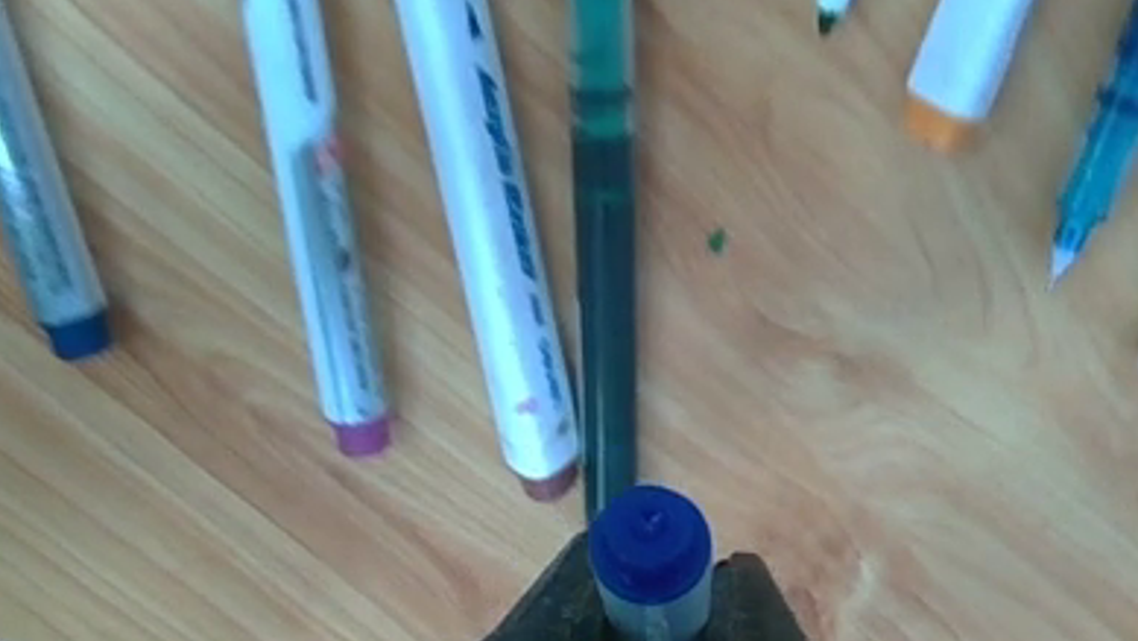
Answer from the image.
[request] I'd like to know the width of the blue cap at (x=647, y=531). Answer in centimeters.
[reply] It measures about 1.1 centimeters.
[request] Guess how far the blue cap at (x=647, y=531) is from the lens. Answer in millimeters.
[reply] Roughly 109 millimeters.
